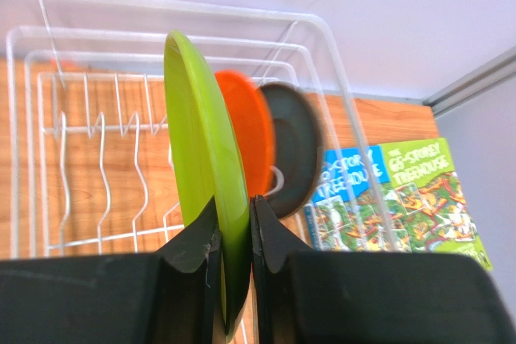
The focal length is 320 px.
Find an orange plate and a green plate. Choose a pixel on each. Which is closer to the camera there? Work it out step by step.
Orange plate: at (247, 106), depth ≈ 25.5 cm
Green plate: at (223, 179), depth ≈ 10.0 cm
Depths: 10.0 < 25.5
Closer: green plate
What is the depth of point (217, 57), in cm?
38.7
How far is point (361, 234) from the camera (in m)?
0.384
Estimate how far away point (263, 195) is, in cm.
25.1
